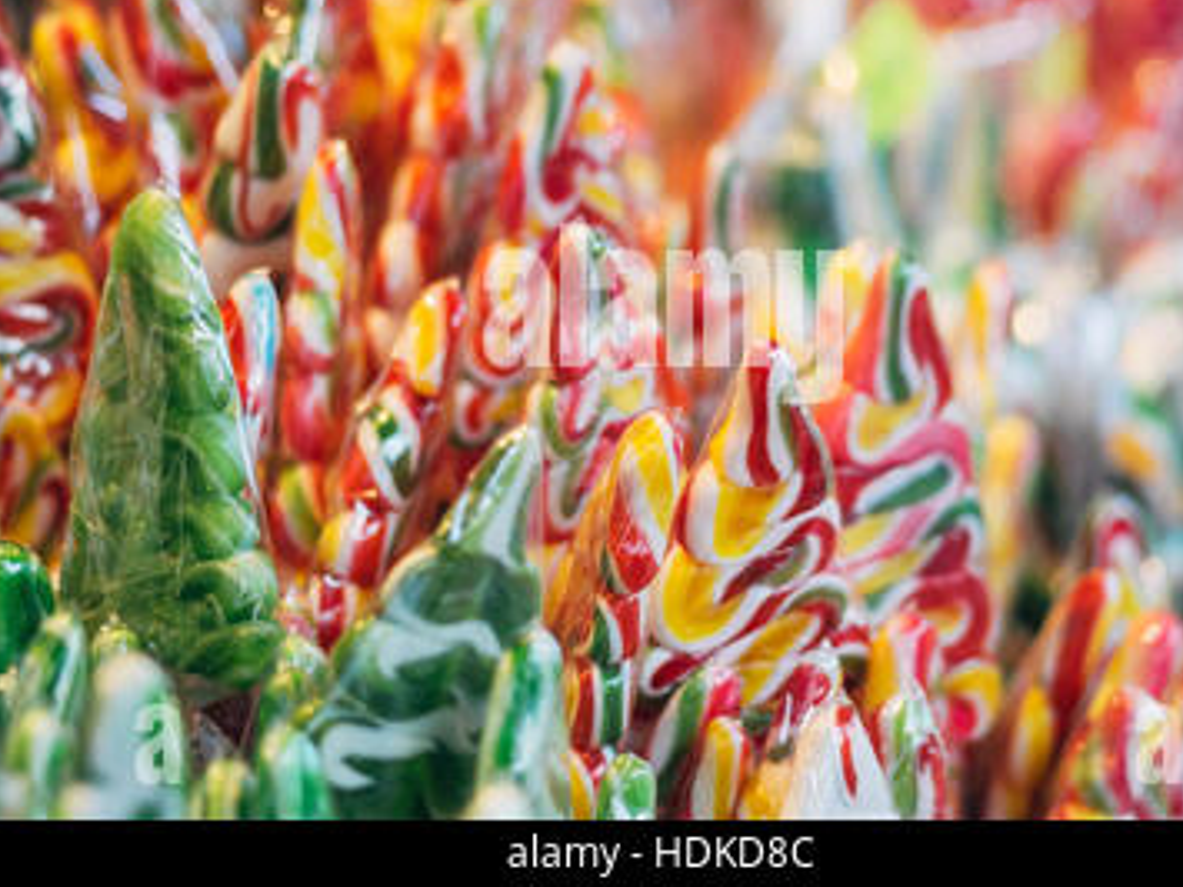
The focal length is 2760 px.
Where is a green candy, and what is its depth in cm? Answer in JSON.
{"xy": [171, 471], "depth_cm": 52.6}
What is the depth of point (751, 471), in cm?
55.7
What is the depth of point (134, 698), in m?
0.488
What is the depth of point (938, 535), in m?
0.636
